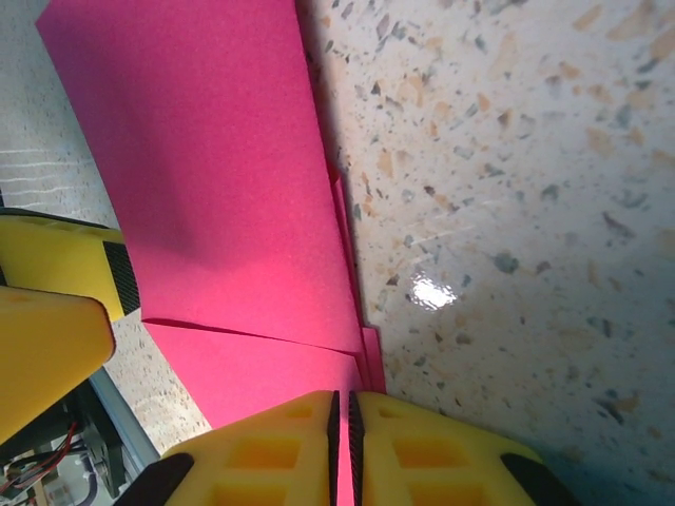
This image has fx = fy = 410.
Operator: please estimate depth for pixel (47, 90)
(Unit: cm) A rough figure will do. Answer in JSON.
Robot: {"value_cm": 23}
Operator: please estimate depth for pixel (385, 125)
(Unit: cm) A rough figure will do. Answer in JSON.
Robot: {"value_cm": 7}
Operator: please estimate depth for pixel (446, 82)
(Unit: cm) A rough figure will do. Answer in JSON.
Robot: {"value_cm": 6}
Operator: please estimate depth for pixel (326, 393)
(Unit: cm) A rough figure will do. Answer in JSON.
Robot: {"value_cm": 9}
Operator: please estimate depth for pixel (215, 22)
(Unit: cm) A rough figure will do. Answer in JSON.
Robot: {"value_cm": 9}
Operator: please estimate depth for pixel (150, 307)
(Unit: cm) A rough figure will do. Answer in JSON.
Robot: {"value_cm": 14}
